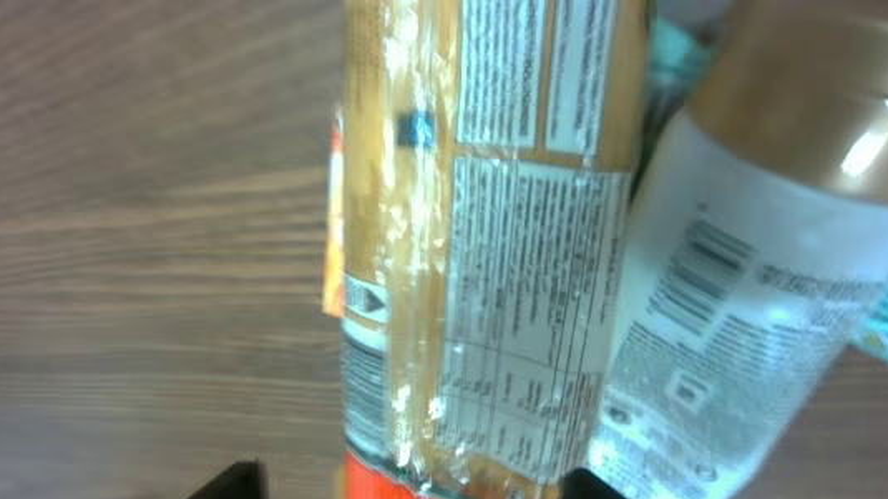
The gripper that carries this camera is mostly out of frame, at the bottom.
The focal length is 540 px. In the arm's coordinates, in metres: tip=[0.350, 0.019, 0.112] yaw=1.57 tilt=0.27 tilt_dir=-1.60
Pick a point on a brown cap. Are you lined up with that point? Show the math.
Brown cap: at (853, 103)
Going straight down, the gripper lands at: (468, 346)
Error right in the picture ≈ 0.061 m
Error up in the picture ≈ 0.064 m
Picture right, in the arm's axes = (cos(yaw), sin(yaw)) = (cos(1.57), sin(1.57)) = (0.001, 1.000)
Picture up, in the arm's axes = (-sin(yaw), cos(yaw)) = (-1.000, 0.001)
Move = error right × picture right + error up × picture up = 0.061 × (0.001, 1.000) + 0.064 × (-1.000, 0.001) = (-0.064, 0.061) m
Target = tip + move = (0.350, 0.019) + (-0.064, 0.061) = (0.286, 0.080) m
Length of the move = √((-0.064)² + 0.061²) = 0.088 m
Lined up (within 0.02 m)? 0.088 ≥ 0.02, so no
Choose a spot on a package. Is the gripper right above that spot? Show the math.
Package: at (467, 249)
Going straight down, the gripper lands at: (468, 346)
Error right in the picture ≈ -0.002 m
Error up in the picture ≈ 0.026 m
Picture right, in the arm's axes = (cos(yaw), sin(yaw)) = (cos(1.57), sin(1.57)) = (0.001, 1.000)
Picture up, in the arm's axes = (-sin(yaw), cos(yaw)) = (-1.000, 0.001)
Move = error right × picture right + error up × picture up = -0.002 × (0.001, 1.000) + 0.026 × (-1.000, 0.001) = (-0.026, -0.002) m
Target = tip + move = (0.350, 0.019) + (-0.026, -0.002) = (0.324, 0.017) m
Length of the move = √((-0.026)² + (-0.002)²) = 0.026 m
Lined up (within 0.02 m)? 0.026 ≥ 0.02, so no
